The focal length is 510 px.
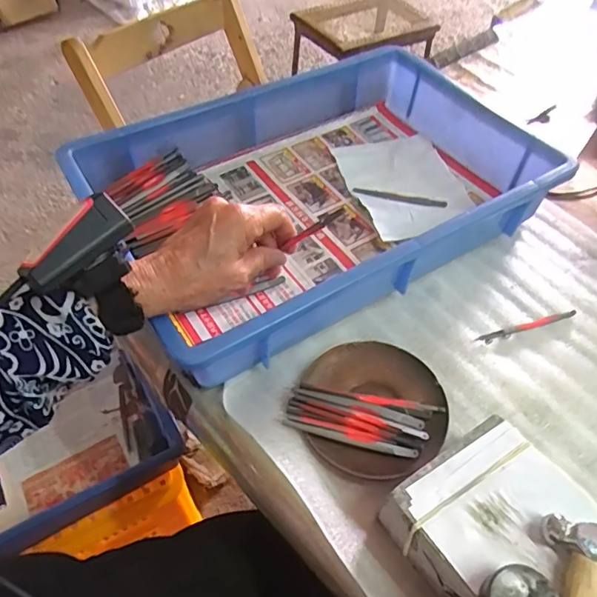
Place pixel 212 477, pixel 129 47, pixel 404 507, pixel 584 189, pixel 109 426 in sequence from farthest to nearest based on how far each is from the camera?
1. pixel 212 477
2. pixel 129 47
3. pixel 109 426
4. pixel 584 189
5. pixel 404 507

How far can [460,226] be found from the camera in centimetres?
44.5

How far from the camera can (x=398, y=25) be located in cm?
139.3

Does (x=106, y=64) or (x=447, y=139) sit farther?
(x=106, y=64)

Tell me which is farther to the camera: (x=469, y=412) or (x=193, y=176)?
(x=193, y=176)

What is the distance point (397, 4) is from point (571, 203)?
1041 mm

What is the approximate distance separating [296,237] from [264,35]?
1734 millimetres

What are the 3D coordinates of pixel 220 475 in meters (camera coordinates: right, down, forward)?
(-0.140, 0.317, 0.920)

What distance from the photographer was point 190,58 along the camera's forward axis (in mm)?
1720

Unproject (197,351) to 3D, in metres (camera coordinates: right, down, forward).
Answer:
(-0.071, 0.037, 0.359)

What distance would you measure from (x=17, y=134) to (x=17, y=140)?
0.02m

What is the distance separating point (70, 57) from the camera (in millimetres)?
807

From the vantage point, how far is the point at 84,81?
87.9 cm

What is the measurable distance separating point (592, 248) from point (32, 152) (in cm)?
147.9

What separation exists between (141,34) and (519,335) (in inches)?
28.63

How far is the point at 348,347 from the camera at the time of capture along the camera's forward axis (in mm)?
435

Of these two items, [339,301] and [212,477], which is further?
[212,477]

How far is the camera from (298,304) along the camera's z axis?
0.38 m

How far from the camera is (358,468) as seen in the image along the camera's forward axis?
0.38 meters

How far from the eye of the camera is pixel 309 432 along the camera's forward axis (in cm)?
38.8

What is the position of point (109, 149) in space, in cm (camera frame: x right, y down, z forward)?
(-18.8, -14.8, 51.1)

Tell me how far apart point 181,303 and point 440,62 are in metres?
0.61

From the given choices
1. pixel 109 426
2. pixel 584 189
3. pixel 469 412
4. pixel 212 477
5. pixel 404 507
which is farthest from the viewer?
pixel 212 477
